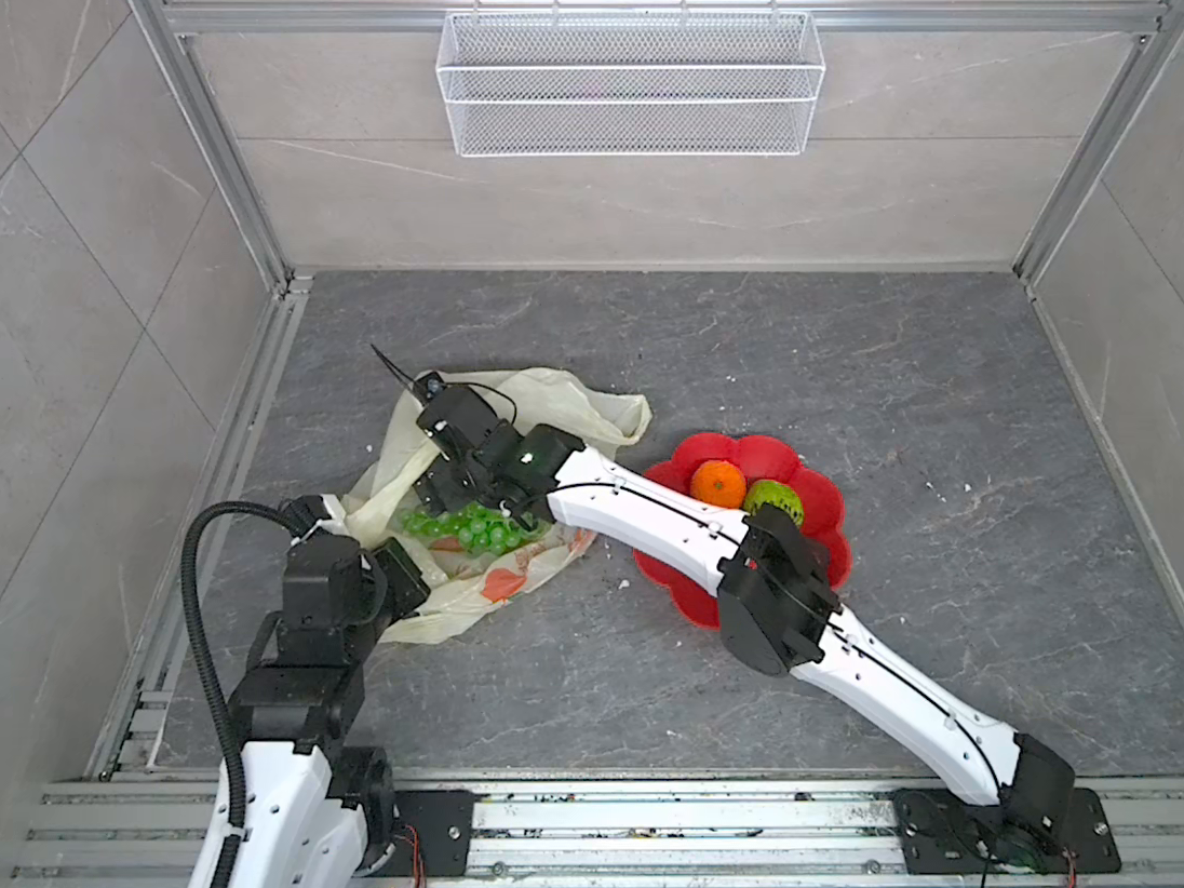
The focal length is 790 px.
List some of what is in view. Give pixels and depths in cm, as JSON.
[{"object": "aluminium frame rail", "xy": [291, 288], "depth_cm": 124.3}]
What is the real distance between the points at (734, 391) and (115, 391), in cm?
75.1
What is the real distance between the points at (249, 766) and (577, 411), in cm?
46.9
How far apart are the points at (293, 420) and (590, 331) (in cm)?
42.6
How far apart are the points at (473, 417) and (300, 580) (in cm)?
21.6
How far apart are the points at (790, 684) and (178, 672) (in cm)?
66.1
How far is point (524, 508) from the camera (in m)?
0.73
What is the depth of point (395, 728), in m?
0.82
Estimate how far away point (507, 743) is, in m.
0.81
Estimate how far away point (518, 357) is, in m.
1.13
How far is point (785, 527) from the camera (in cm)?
65.7
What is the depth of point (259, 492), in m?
0.99
